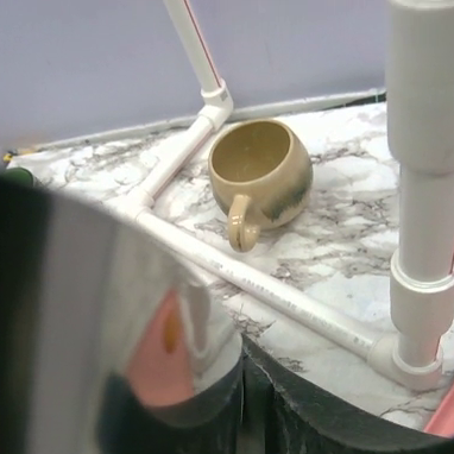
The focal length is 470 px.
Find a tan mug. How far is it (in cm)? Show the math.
Location: (259, 163)
Endpoints: (244, 124), (278, 226)
Size in pixels = sqrt((278 - 244)^2 + (226 - 124)^2) = 108 px
Real size ≈ 11.1 cm
Distance from the camera = focal length * real size / size in pixels = 470 * 11.1 / 108 = 48.3 cm
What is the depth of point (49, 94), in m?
0.707
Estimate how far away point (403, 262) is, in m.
0.232
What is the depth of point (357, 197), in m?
0.478
